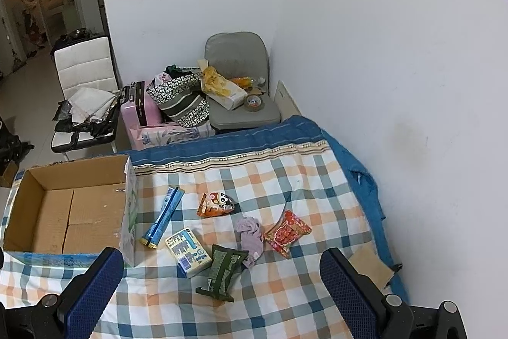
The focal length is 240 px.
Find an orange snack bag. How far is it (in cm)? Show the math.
Position in the image: (216, 204)
Endpoints: (198, 206), (233, 202)
Span in the image = √((233 - 198)² + (206 - 202)²) = 35 px
True span ≈ 8.1 cm
Depth = focal length × true span / span in the image = 240 × 8.1 / 35 = 55.5 cm
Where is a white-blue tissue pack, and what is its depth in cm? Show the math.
Position in the image: (188, 257)
Endpoints: (176, 232), (200, 272)
Span in the image = √((200 - 176)² + (272 - 232)²) = 47 px
True span ≈ 9.7 cm
Depth = focal length × true span / span in the image = 240 × 9.7 / 47 = 49.5 cm
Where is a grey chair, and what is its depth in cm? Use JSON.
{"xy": [239, 55], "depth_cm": 125.3}
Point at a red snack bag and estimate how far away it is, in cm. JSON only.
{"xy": [287, 232], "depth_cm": 52.8}
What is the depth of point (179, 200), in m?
0.578
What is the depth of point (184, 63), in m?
1.306
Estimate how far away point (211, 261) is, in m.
0.471
